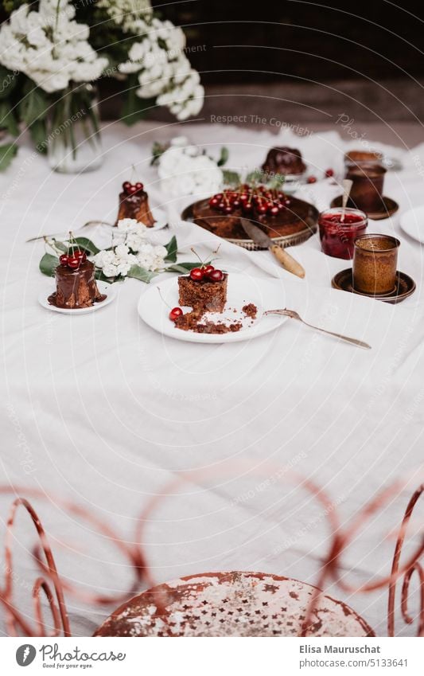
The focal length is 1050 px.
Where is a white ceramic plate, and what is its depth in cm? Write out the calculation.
Pixel: (235, 301)
Endpoints: (139, 310), (284, 306)
Apparent span = √((284 - 139)² + (310 - 306)²) = 145 px
Actual span ≈ 21.0 cm
Distance = focal length × actual span / apparent span = 1050 × 21.0 / 145 = 152.1 cm
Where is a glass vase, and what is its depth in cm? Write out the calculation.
Pixel: (75, 131)
Endpoints: (71, 173), (78, 86)
Apparent span = √((78 - 71)² + (173 - 86)²) = 87 px
Actual span ≈ 18.0 cm
Distance = focal length × actual span / apparent span = 1050 × 18.0 / 87 = 217.2 cm
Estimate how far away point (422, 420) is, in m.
1.396
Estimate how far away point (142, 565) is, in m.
1.507
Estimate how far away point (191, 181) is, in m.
1.956
